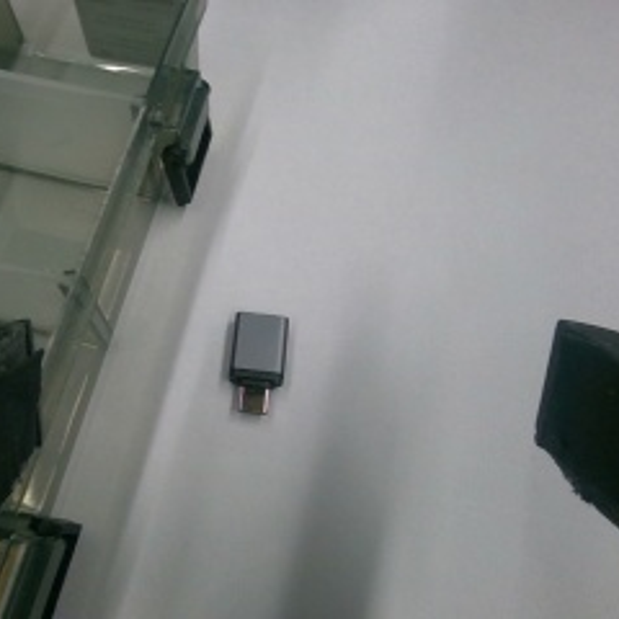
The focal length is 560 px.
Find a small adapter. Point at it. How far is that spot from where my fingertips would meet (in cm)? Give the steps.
Where the fingertips would meet: at (287, 346), depth ≈ 11.4 cm
Small adapter: at (261, 334), depth ≈ 15.1 cm
Ahead = object depth - fingertip depth = 15.1 - 11.4 = 3.7 cm
Right of the fingertips ≈ -0.4 cm
Down from the fingertips ≈ -0.1 cm
Total distance = √(ahead² + right² + down²) = √(3.7² + (-0.4)² + (-0.1)²) = 3.7 cm
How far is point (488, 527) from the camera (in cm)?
14.1
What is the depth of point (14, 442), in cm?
8.6
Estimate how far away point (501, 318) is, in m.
0.16
